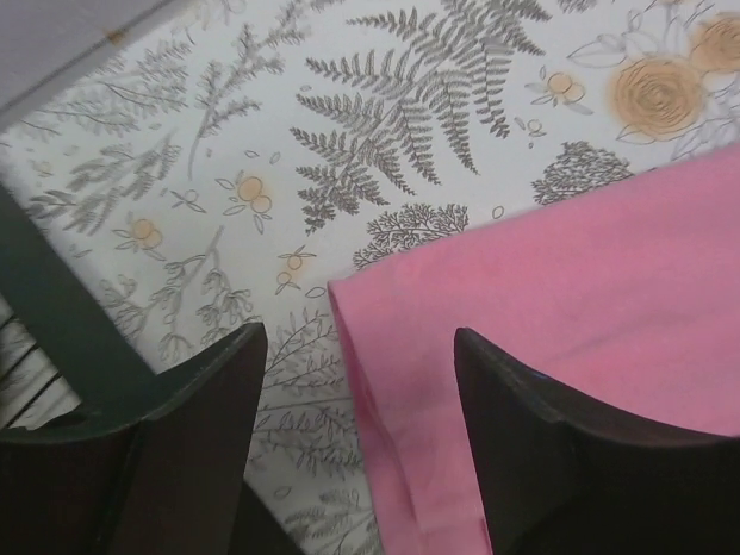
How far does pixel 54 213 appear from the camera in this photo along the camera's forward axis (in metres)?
0.235

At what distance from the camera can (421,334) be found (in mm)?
208

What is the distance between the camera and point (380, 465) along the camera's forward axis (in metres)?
0.201

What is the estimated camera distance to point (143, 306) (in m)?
0.223

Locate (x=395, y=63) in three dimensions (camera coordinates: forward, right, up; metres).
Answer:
(0.230, 0.012, 0.105)

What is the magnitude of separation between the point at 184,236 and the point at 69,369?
7.9 centimetres

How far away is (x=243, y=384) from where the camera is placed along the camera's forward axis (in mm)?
125

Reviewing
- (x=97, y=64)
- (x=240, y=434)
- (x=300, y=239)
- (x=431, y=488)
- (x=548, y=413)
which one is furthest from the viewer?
(x=97, y=64)

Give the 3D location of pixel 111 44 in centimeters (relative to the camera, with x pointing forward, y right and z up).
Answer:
(25.2, -14.2, 12.8)

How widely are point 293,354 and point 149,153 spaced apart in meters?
0.127

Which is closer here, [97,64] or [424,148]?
[424,148]

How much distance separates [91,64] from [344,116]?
0.145 m

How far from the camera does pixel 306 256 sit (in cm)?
21.9

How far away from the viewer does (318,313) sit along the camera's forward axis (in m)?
0.214

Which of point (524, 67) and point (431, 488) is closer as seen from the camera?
point (431, 488)

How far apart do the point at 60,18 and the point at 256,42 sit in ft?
0.358

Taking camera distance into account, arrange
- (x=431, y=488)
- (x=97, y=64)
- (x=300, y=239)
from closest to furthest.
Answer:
(x=431, y=488) → (x=300, y=239) → (x=97, y=64)

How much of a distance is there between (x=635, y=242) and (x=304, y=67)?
0.177 metres

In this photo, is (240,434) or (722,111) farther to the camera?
(722,111)

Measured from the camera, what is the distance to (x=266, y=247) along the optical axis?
0.221 metres

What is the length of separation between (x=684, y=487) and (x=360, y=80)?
0.724 feet

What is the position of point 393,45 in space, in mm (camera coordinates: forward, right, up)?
(232, 12, 115)

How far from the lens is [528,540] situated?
8.4 centimetres
